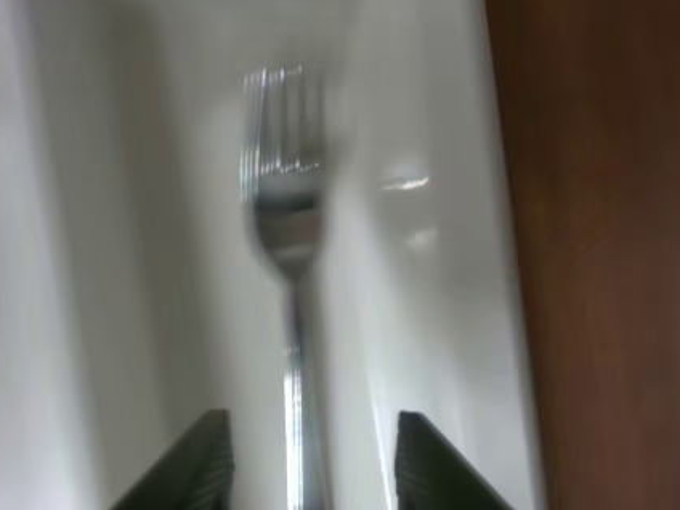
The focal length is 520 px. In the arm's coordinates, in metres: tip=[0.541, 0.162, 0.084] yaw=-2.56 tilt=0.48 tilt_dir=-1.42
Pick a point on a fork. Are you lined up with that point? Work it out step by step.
Fork: at (283, 149)
Where the gripper would land: (254, 345)
Error right in the picture ≈ 0.009 m
Error up in the picture ≈ 0.068 m
Picture right, in the arm's axes = (cos(yaw), sin(yaw)) = (cos(-2.56), sin(-2.56)) = (-0.836, -0.549)
Picture up, in the arm's axes = (-sin(yaw), cos(yaw)) = (0.549, -0.836)
Move = error right × picture right + error up × picture up = 0.009 × (-0.836, -0.549) + 0.068 × (0.549, -0.836) = (0.030, -0.062) m
New position = tip + move = (0.541, 0.162) + (0.030, -0.062) = (0.571, 0.100) m
Distance to move = √(0.030² + (-0.062)²) = 0.069 m
Lined up (within 0.02 m)? 0.069 ≥ 0.02, so no
